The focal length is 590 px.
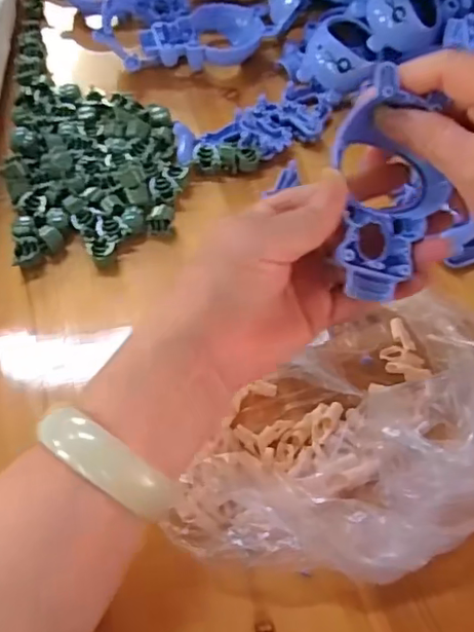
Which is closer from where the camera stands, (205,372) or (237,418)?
(205,372)

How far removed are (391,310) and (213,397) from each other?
0.150 metres

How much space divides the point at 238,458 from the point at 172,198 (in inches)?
7.44

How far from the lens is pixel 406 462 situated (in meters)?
0.302

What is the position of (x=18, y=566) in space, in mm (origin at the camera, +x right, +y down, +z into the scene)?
(-84, 96, 221)

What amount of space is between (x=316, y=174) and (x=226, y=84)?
0.116 metres

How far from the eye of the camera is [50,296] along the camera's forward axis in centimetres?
38.4

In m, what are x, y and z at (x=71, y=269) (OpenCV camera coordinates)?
(-0.110, -0.030, 0.395)

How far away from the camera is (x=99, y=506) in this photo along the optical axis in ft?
0.750

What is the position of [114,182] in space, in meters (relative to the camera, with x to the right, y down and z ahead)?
(-0.084, -0.091, 0.413)

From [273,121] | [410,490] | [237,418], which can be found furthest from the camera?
[273,121]

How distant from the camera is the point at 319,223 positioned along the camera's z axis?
0.266 meters

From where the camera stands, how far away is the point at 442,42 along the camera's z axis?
45.5 centimetres

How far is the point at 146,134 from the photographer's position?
1.436ft

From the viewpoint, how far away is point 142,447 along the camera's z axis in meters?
0.245

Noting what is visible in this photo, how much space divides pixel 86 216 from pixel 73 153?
0.180 feet

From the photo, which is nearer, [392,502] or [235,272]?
[235,272]

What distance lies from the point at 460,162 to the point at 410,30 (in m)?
0.239

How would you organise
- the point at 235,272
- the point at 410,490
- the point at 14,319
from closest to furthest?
the point at 235,272 → the point at 410,490 → the point at 14,319

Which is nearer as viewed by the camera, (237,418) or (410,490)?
(410,490)

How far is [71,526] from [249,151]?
0.969 feet

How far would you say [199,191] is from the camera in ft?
1.393

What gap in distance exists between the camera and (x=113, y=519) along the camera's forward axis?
22.9 cm
